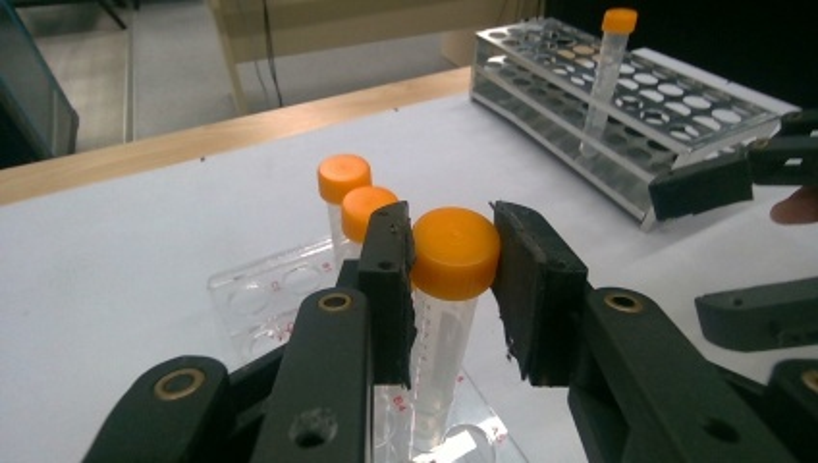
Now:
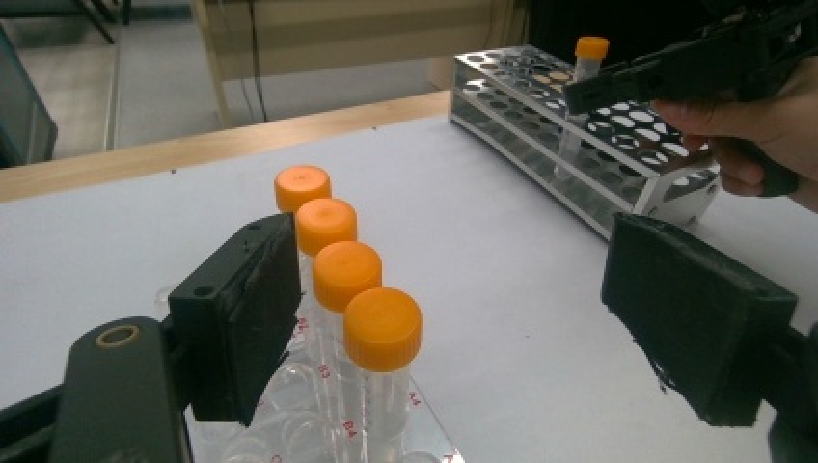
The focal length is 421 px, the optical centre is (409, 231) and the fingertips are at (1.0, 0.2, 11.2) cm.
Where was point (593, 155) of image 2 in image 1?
[619, 130]
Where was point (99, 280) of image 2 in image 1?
[145, 267]
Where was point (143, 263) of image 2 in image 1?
[184, 250]
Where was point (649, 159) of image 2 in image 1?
[678, 133]
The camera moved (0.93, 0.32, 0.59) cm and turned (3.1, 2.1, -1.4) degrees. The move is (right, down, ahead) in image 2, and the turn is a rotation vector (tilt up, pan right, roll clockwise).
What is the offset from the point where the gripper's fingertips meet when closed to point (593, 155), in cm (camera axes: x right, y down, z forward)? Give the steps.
In image 1: (619, 130)
Lens distortion: small
Without the rotation = (619, 130) rotated by (-3.1, -2.1, 1.4) degrees = (600, 160)
Parallax in x = 600 - 593 = 7 px, too small to triangulate
Depth by eye ~ 32.9 cm
Right of the camera = (x - centre x) * depth / focal length = (593 - 409) * 32.9 / 421 = 14.4 cm
Down from the camera = (y - centre y) * depth / focal length = (155 - 231) * 32.9 / 421 = -5.9 cm
Offset = (right, down, depth) - fingertips = (14.4, -5.9, 32.9) - (1.0, 0.2, 11.2) = (13.4, -6.1, 21.7) cm
Between the fingers? no
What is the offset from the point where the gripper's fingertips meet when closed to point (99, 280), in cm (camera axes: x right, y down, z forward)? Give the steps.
In image 1: (145, 267)
Lens distortion: small, but the parallax is too slight for a reliable depth
Depth by eye ~ 27.0 cm
Right of the camera ~ -20.1 cm
Down from the camera ~ 3.2 cm
Offset = (right, down, depth) - fingertips = (-20.1, 3.2, 27.0) - (1.0, 0.2, 11.2) = (-21.1, 3.0, 15.8) cm
Between the fingers? no
